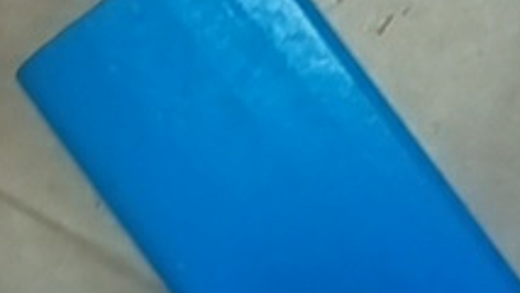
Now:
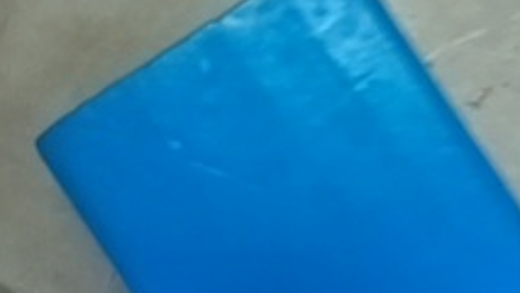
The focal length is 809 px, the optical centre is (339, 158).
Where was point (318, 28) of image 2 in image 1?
out of view
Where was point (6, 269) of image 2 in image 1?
[11, 183]
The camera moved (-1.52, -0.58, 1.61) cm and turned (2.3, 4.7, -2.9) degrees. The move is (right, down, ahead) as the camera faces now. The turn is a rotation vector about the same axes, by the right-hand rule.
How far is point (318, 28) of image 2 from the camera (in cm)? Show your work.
Match in image 1: out of view, so can't triangulate
Estimated depth ≈ 6.1 cm
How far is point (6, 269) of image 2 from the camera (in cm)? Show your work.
Match in image 1: (11, 183)
Lens distortion: small
Corrected for the turn = (11, 183) rotated by (-2.3, -4.7, 2.9) degrees = (-71, 198)
Parallax in x = -71 - 6 = -77 px
Pixels from centre = -71 - 339 = -410 px
Depth = (focal length × move right - pixels from centre × move ahead) / parallax = (809 × (-1.52) - (-410) × 1.61) / (-77) = (-1229.68 - (-660.1)) / (-77) = -569.58 / (-77) = 7.4 cm
